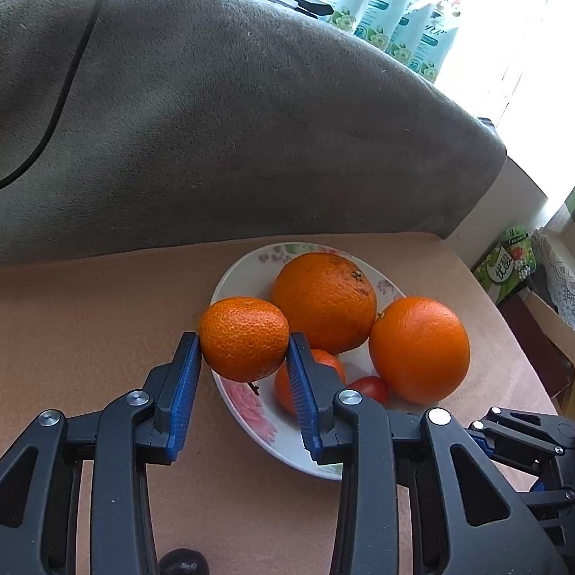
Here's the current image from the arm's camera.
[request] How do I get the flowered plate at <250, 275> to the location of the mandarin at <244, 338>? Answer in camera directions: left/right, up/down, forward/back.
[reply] left: 0.4 centimeters, down: 1.8 centimeters and back: 10.0 centimeters
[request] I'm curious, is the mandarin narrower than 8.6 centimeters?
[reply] yep
